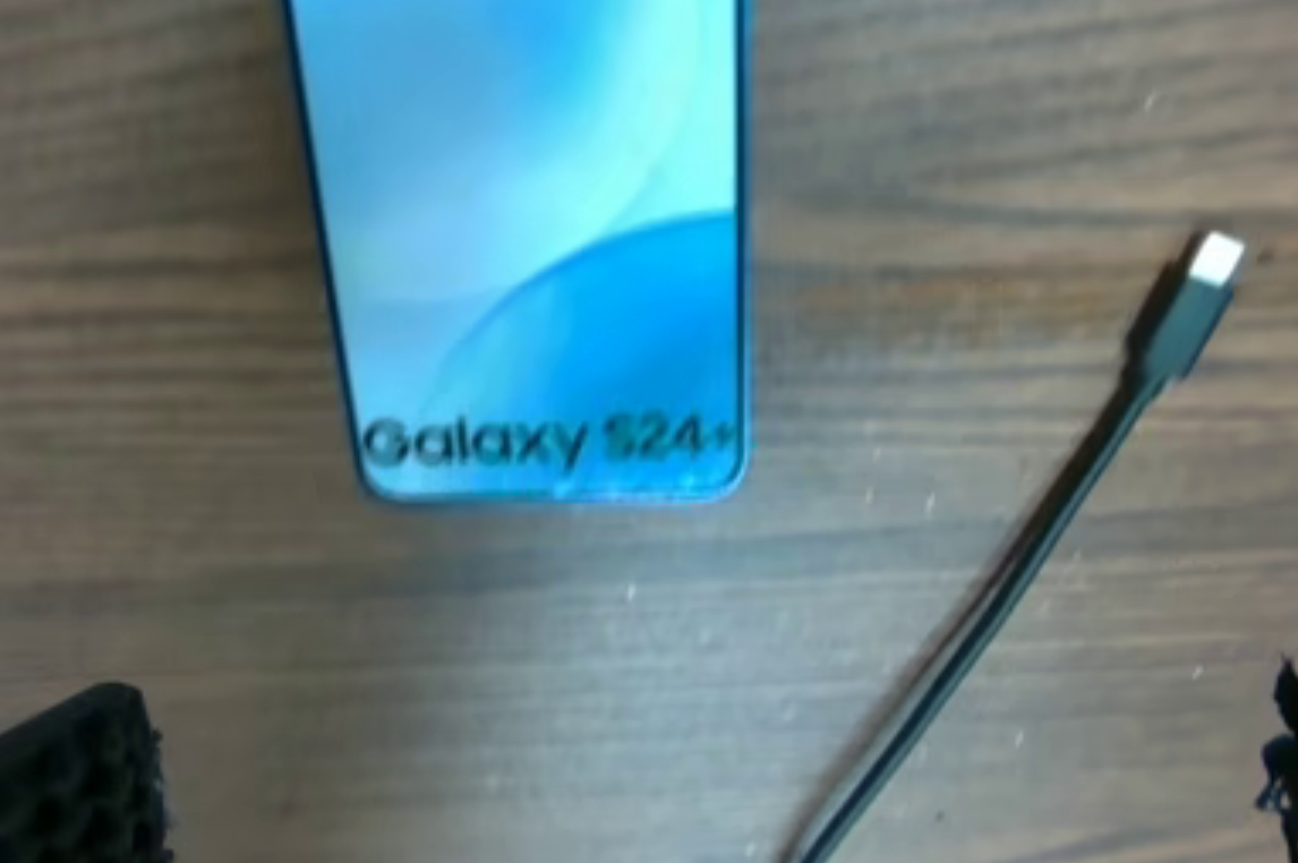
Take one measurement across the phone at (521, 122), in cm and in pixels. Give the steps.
True span ~ 7.4 cm
Edges: (304, 122), (745, 122)
Span in the image = 745 - 304 = 441 px
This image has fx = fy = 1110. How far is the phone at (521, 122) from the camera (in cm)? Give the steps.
Distance = focal length * true span / span in the image = 1110 * 7.4 / 441 = 18.6 cm
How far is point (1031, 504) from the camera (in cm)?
22.9
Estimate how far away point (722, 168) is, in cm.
18.9
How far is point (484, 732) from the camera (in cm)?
24.8
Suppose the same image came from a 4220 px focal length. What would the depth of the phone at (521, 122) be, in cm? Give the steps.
Distance = focal length * true span / span in the image = 4220 * 7.4 / 441 = 70.8 cm
